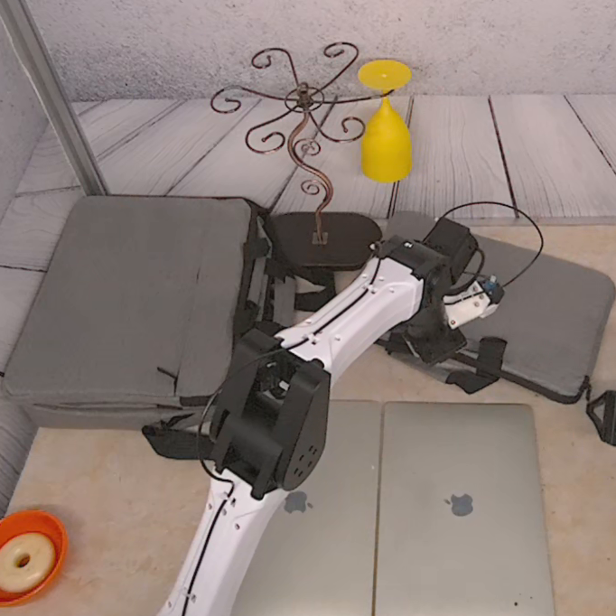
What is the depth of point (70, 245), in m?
1.093
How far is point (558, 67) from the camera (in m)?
1.044
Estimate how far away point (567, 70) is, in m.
1.050
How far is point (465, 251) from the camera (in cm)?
84.9
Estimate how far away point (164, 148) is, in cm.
115.5
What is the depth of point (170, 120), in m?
1.110
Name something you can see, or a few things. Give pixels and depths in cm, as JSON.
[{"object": "silver apple laptop", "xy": [297, 566], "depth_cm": 108.8}, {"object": "grey zippered laptop bag", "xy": [141, 308], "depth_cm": 101.4}, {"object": "white donut in bowl", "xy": [21, 564], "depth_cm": 81.7}, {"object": "copper wire jewelry stand", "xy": [318, 238], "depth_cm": 118.8}]
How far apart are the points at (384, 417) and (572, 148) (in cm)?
55.9
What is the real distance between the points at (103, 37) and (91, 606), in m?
0.770
